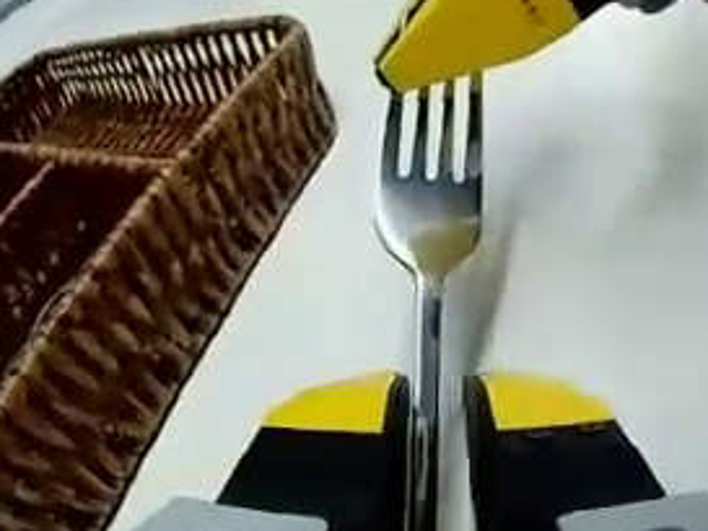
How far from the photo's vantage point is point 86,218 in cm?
21.7

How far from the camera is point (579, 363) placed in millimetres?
138

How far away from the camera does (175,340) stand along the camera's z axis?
0.546ft

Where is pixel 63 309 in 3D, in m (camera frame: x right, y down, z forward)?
(-0.076, 0.015, 0.130)

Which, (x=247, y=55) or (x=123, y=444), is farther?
(x=247, y=55)

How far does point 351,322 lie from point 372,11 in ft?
0.790

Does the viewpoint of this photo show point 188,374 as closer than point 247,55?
Yes

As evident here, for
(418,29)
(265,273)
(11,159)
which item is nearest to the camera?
(418,29)

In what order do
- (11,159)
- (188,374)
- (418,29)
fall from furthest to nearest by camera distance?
(11,159)
(188,374)
(418,29)

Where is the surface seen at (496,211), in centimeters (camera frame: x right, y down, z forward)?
(4.9, -1.8, 18.4)

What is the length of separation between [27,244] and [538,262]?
0.192 meters

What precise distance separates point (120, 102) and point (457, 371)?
270 millimetres

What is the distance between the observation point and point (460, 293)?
166 mm

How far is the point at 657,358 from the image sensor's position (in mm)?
130

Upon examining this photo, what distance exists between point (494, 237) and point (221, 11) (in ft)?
1.139

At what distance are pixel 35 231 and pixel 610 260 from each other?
0.698ft

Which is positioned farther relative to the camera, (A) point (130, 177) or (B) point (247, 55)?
(B) point (247, 55)

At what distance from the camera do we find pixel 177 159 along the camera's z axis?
0.529 feet

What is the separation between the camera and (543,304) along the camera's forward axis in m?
0.154

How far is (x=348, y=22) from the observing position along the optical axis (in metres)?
0.326

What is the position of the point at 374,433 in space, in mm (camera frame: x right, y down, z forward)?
(3, 30, 93)

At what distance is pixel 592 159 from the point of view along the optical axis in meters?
0.185

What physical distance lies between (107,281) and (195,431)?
0.052 m
